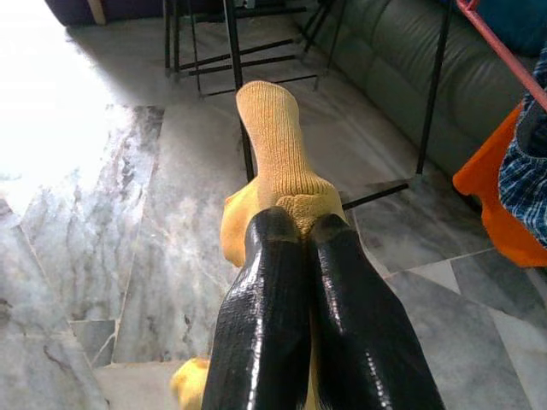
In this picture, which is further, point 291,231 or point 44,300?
point 44,300

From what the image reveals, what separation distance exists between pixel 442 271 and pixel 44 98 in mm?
1309

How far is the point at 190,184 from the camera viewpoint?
38.20 inches

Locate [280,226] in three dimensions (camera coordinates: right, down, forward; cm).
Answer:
(0.1, 0.5, 7.8)

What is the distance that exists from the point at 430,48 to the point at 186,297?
864mm

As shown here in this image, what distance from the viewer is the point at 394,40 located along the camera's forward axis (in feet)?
3.252

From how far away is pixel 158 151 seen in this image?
1033 millimetres

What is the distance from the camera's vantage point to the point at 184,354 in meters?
0.705

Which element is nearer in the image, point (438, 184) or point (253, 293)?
point (253, 293)

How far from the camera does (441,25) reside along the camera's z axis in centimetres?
86.1

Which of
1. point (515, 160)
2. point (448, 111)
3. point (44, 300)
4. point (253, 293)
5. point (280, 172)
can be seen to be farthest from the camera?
point (448, 111)

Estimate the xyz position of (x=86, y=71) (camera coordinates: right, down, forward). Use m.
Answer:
(-0.672, -0.472, 1.231)

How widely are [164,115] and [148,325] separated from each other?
0.683m

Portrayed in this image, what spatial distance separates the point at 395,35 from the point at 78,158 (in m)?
0.971

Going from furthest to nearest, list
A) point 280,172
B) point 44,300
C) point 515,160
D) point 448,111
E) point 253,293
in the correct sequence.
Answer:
point 448,111, point 44,300, point 515,160, point 280,172, point 253,293

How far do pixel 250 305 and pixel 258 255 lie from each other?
12mm

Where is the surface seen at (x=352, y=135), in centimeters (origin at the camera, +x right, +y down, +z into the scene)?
(26.1, -23.0, 116.8)

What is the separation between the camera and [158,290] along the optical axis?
0.780 m

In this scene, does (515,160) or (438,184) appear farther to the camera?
(438,184)

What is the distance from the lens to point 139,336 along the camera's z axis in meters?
0.717

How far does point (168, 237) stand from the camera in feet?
2.839

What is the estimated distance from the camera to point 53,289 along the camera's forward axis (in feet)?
2.490

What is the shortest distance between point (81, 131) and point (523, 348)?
4.290ft
